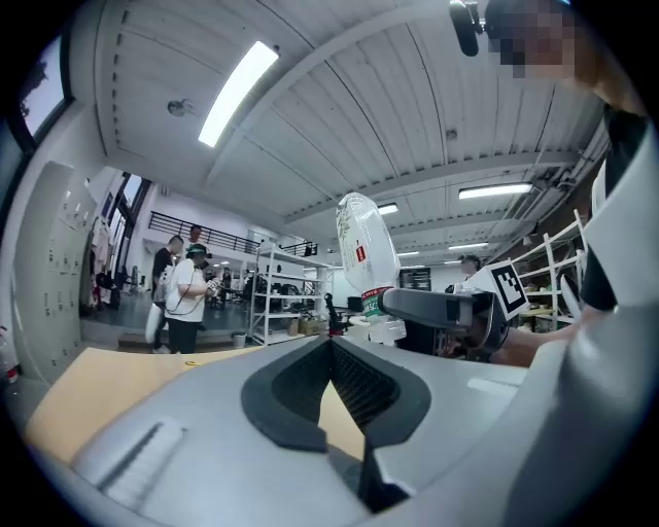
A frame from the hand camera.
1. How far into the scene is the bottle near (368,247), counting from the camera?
17.3 cm.
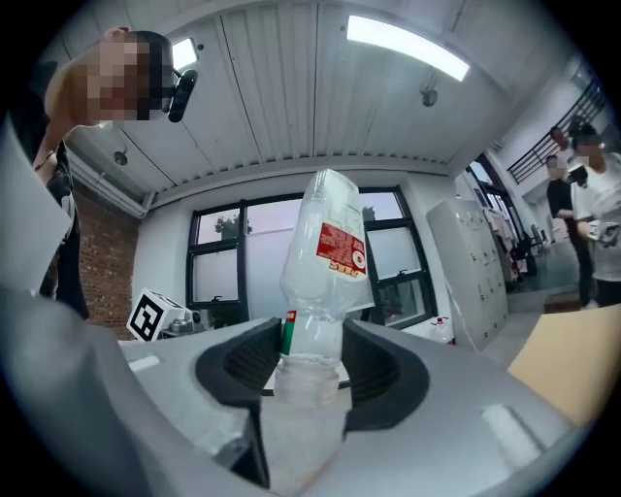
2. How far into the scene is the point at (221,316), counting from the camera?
179.4 cm.
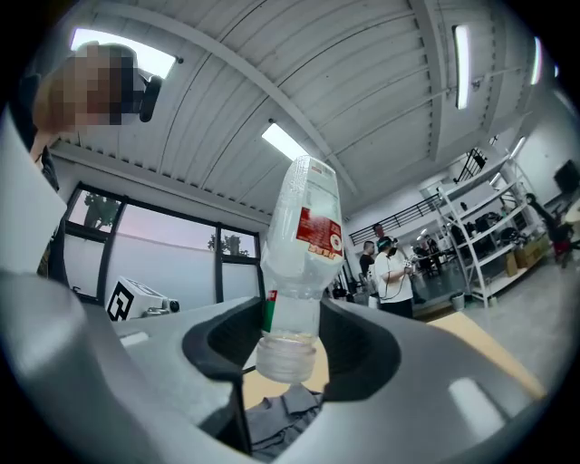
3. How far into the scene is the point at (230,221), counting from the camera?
265.1 cm.
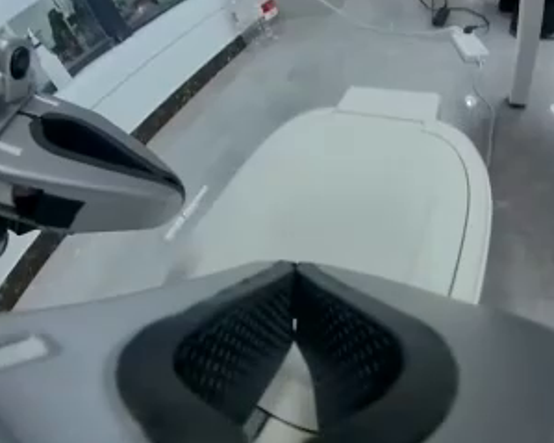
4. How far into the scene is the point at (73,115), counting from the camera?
13.4 cm.
